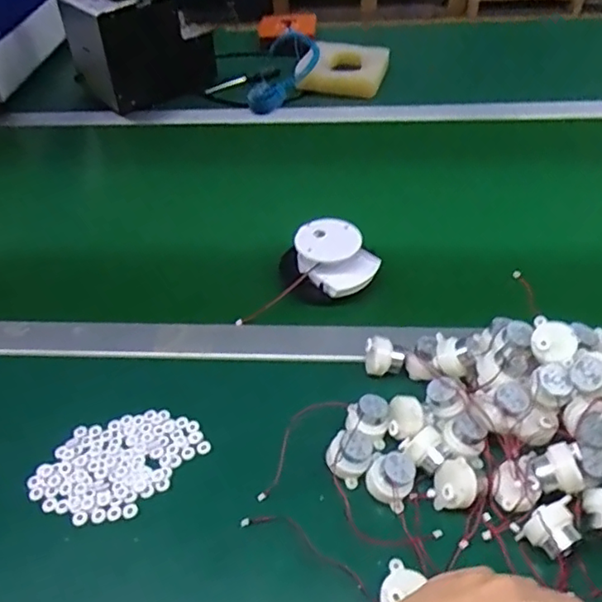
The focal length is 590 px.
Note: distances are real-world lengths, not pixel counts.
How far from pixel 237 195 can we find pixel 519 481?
2.406ft

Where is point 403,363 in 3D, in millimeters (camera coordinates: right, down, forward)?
(86, 53, 497)

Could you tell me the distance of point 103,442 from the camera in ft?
1.529

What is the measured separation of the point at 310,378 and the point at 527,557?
209 mm

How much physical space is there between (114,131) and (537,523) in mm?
778

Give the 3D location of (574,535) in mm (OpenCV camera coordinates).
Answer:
(175, 150, 377)

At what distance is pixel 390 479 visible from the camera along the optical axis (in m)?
0.409

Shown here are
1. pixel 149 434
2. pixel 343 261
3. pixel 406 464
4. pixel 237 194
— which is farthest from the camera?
pixel 237 194

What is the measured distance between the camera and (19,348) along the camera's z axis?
54.8 centimetres

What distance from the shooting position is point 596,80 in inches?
39.39

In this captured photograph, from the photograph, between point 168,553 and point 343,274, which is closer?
point 168,553

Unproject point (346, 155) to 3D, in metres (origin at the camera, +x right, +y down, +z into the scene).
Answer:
(0.074, -0.235, 0.950)

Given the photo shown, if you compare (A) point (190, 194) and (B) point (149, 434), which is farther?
(A) point (190, 194)

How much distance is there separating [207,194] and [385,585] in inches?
30.15

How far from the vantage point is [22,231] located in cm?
104.0

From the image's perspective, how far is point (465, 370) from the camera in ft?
1.539

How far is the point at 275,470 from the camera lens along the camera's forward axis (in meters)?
0.432

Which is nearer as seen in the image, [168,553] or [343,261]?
[168,553]

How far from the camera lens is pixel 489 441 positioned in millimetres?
431

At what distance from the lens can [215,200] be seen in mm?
1011

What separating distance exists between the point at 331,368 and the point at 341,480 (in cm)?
10.9

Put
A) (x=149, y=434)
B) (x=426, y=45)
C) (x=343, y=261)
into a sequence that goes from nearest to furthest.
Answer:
(x=149, y=434) < (x=343, y=261) < (x=426, y=45)

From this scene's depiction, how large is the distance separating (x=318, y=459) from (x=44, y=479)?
0.209 meters
